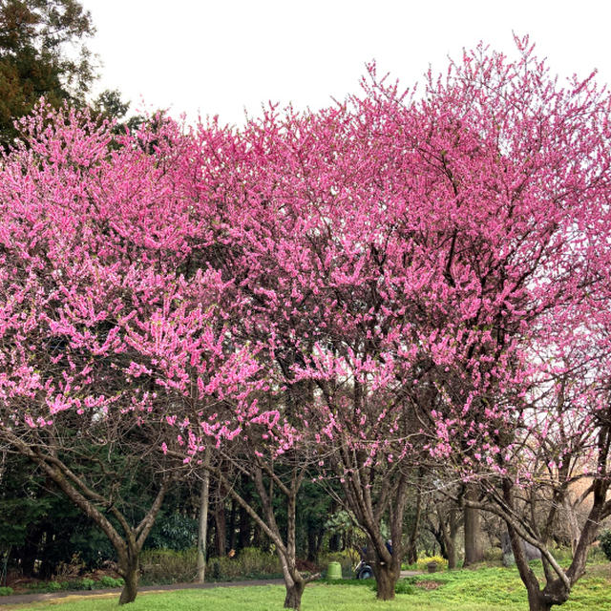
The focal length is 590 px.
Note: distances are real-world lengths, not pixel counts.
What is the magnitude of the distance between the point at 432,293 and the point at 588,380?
90.1 inches

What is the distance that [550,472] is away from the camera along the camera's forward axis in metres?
7.86

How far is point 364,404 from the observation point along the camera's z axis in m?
9.26

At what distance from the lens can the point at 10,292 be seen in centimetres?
981

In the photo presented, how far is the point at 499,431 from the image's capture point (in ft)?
25.3

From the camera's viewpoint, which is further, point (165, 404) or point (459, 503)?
point (165, 404)

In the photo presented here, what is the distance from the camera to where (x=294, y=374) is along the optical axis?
9.79 metres

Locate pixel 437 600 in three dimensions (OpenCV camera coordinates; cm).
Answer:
(281, 626, 1251)

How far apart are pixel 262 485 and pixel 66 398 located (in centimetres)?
415

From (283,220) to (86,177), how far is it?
3827mm

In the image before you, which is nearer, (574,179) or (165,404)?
(574,179)

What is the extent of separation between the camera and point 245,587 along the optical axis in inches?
646

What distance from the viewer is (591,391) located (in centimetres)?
711

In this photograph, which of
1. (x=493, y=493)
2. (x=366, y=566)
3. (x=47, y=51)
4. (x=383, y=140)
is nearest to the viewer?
(x=493, y=493)

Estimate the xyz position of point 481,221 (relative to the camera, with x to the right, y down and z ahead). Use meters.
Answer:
(2.55, -1.22, 8.52)

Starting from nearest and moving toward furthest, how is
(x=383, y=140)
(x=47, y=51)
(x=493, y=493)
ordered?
(x=493, y=493) → (x=383, y=140) → (x=47, y=51)

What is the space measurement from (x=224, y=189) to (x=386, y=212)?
319cm

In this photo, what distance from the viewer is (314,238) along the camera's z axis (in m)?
9.69

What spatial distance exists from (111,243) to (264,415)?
403 centimetres

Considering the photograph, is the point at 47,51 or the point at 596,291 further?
the point at 47,51

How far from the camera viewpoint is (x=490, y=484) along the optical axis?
735 centimetres

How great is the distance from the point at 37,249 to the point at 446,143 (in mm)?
6900

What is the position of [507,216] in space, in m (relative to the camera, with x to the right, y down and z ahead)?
(2.85, -1.26, 8.30)
